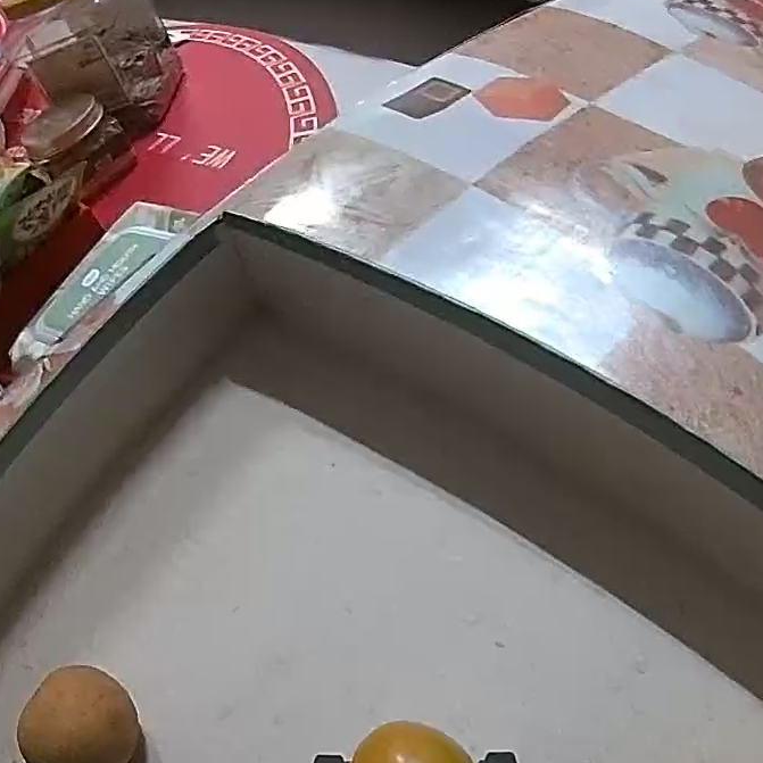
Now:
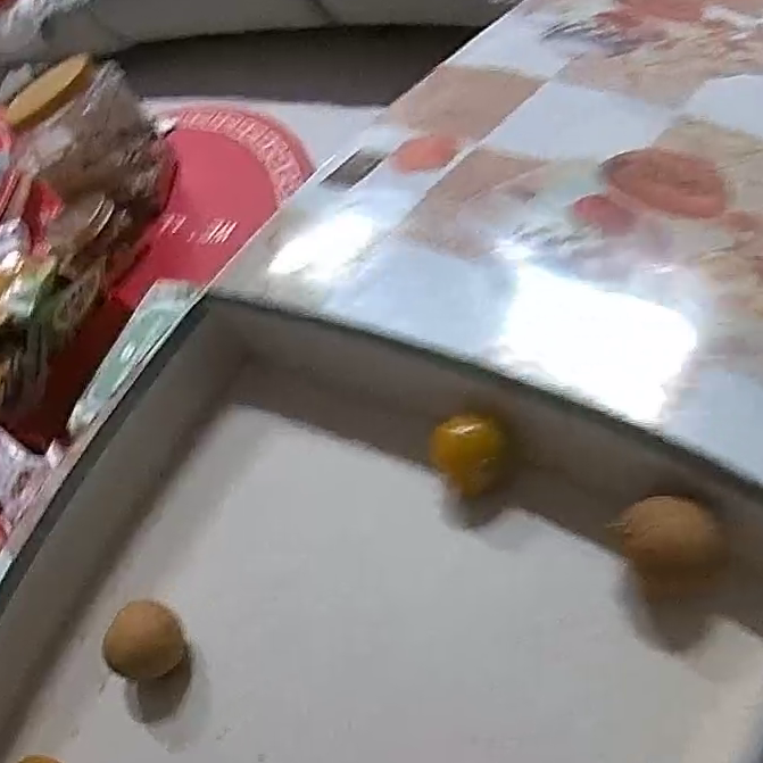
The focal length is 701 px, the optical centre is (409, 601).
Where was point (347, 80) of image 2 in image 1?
[376, 28]
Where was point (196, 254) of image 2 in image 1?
[186, 179]
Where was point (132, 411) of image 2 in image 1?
[90, 368]
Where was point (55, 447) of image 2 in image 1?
out of view
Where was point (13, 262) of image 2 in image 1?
out of view
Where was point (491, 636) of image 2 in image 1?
out of view
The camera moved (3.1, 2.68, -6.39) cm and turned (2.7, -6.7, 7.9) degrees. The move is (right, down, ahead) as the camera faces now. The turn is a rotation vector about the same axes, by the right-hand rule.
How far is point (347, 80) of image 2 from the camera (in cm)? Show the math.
Match in image 1: (376, 28)
Lens distortion: too large to triangulate
Depth by eye ≈ 115.3 cm
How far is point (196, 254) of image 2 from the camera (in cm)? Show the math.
Match in image 1: (186, 179)
Lens distortion: too large to triangulate
Depth by eye ≈ 57.3 cm
